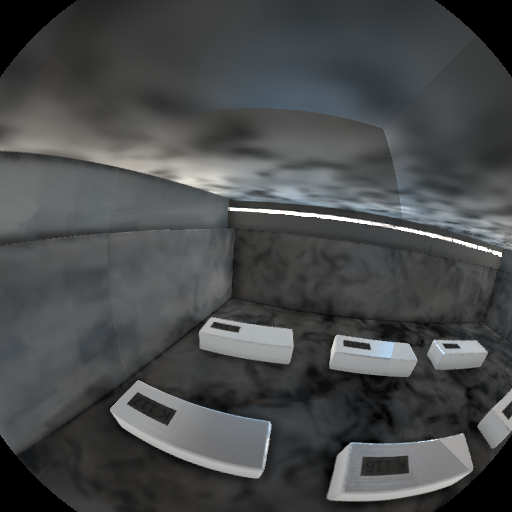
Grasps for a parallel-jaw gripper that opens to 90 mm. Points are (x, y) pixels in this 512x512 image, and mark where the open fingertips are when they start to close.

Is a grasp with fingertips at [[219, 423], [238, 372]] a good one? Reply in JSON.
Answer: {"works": false, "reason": "finger_hits_object"}

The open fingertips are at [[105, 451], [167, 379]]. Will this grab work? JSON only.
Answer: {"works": false, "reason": "blocked"}

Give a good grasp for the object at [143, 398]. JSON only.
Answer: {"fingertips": [[169, 473], [206, 403]]}

